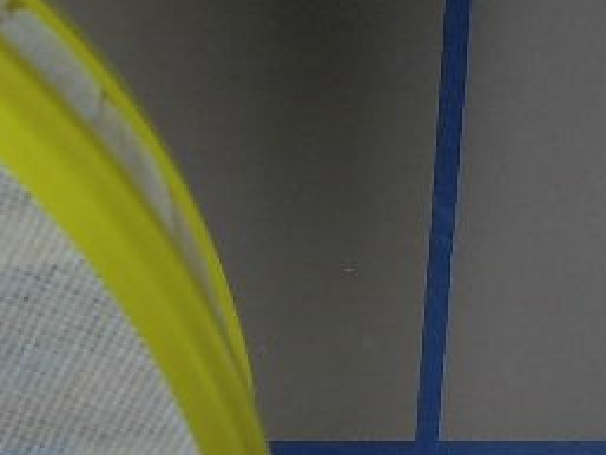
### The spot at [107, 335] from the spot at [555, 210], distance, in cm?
I'd say 33.8 centimetres.

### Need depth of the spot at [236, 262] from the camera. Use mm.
The camera is 461 millimetres from the spot at [236, 262].

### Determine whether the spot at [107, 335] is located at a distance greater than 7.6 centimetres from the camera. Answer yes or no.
yes

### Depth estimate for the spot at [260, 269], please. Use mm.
Estimated at 462 millimetres.

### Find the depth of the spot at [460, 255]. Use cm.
About 46.8 centimetres.

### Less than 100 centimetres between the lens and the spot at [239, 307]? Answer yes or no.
yes

